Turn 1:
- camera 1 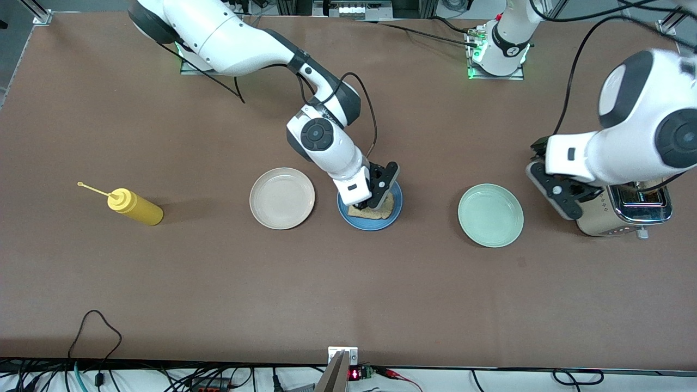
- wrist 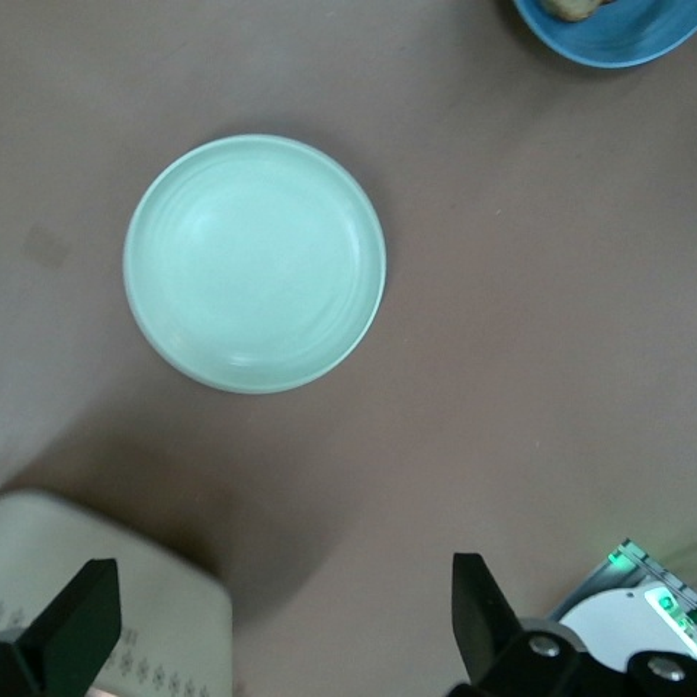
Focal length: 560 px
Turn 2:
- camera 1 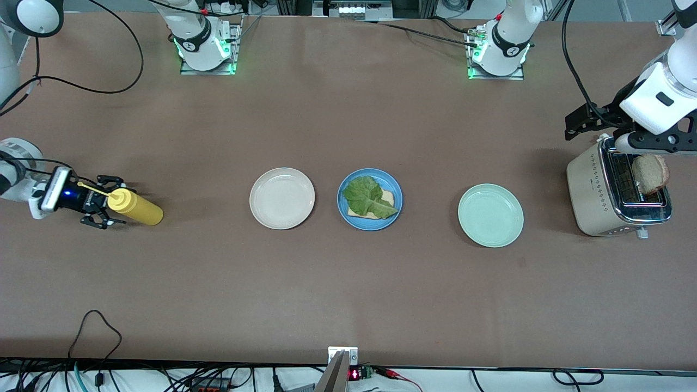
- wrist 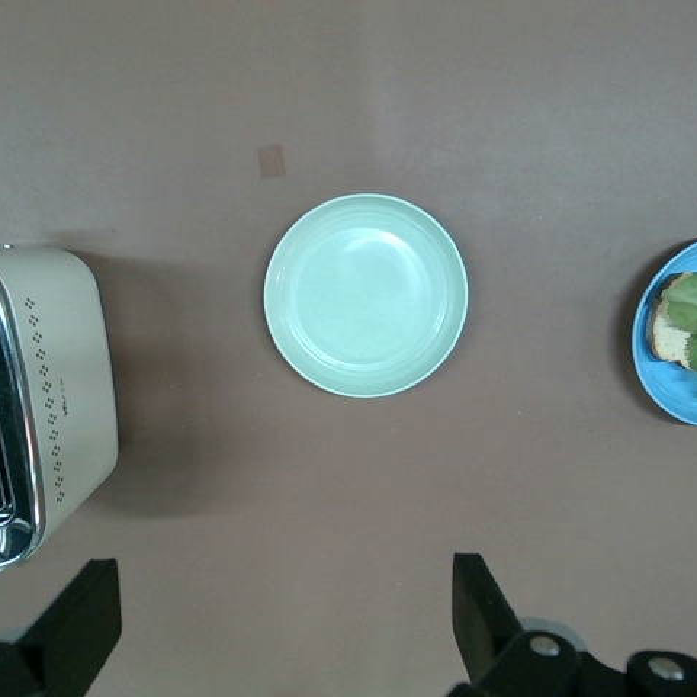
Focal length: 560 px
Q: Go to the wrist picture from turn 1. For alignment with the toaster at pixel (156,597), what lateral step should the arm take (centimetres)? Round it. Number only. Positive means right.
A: -13
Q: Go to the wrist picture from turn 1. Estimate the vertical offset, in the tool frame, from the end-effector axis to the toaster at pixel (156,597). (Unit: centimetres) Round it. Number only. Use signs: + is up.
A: -16
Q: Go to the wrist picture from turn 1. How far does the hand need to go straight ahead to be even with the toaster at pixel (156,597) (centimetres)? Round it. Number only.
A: 28
